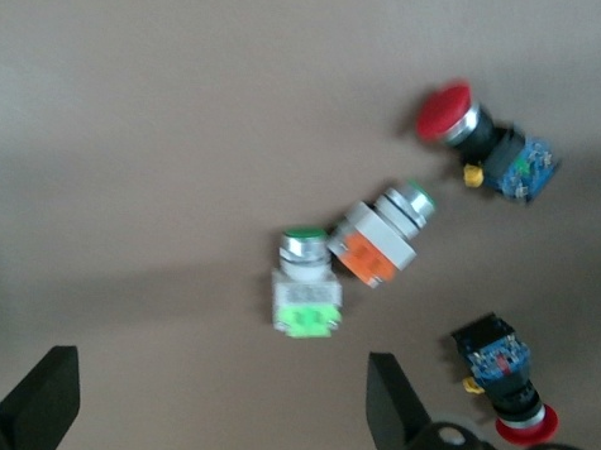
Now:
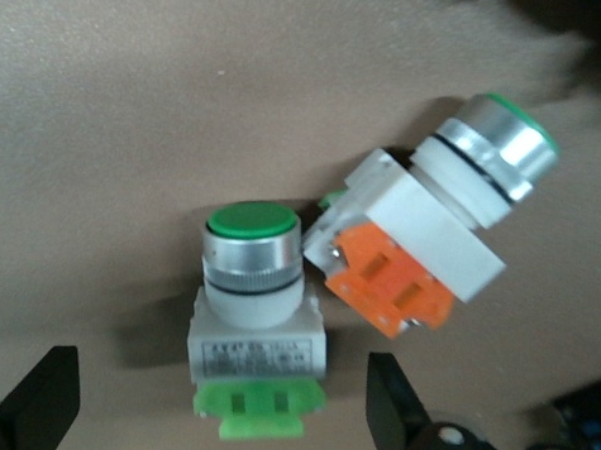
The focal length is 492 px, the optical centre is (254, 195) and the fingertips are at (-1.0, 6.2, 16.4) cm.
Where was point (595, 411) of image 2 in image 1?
[470, 334]
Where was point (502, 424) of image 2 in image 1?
[426, 346]
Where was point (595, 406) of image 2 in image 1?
[470, 332]
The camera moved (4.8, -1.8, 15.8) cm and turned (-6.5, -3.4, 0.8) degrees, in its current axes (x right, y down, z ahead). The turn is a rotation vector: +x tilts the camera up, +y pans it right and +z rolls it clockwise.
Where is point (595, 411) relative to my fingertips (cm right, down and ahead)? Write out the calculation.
Same point in image 1: (470, 334)
Lens distortion: small
Without the rotation = (470, 334) rotated by (6.5, 3.4, -0.8) degrees = (501, 275)
Parallax in y = 275 − 411 = -136 px
Pixels from centre = 275 − 195 = 80 px
Depth = (focal length × move down − pixels from centre × move ahead) ÷ parallax = (492 × (-1.8) − 80 × 15.8) ÷ (-136) = (-885.6 − 1264) ÷ (-136) = -2149.6 ÷ (-136) = 15.8 cm
Right of the camera ≈ 11.1 cm
Down from the camera ≈ 7.0 cm
Offset = (right, down, depth) − fingertips = (11.1, 7.0, 15.8) − (-1.0, 6.2, 16.4) = (12.1, 0.8, -0.6) cm
Between the fingers? no
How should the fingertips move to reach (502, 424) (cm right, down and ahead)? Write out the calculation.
Same point in image 1: (426, 346)
Lens distortion: small
Without the rotation = (426, 346) rotated by (6.5, 3.4, -0.8) degrees = (456, 287)
Parallax in y = 287 − 424 = -137 px
Pixels from centre = 287 − 195 = 92 px
Depth = (focal length × move down − pixels from centre × move ahead) ÷ parallax = (492 × (-1.8) − 92 × 15.8) ÷ (-137) = (-885.6 − 1453.6) ÷ (-137) = -2339.2 ÷ (-137) = 17.1 cm
Right of the camera ≈ 8.7 cm
Down from the camera ≈ 8.1 cm
Offset = (right, down, depth) − fingertips = (8.7, 8.1, 17.1) − (-1.0, 6.2, 16.4) = (9.7, 1.9, 0.7) cm
Between the fingers? no
